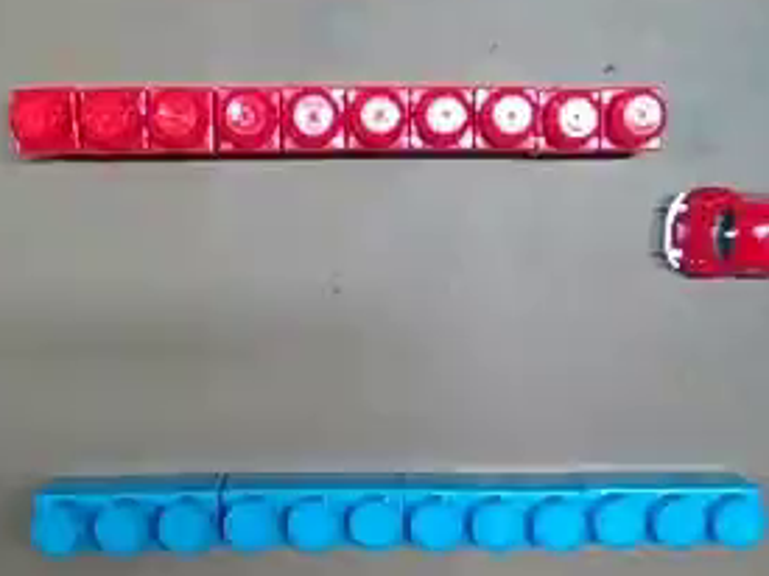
- To separate the blue block at (185, 515) from the toy car by inserting the gripper between them, on which side of the toy car does it enter in the image, right or left?
= left
- When shrinking the frame from the right edge only, which survives the crop longest, the toy car or the blue block at (185, 515)?
= the blue block
- In a NumPy image array indexed as img[row, col] with row 0 at the top, is the row index of the blue block at (185, 515) smaller than that of the toy car?
= no
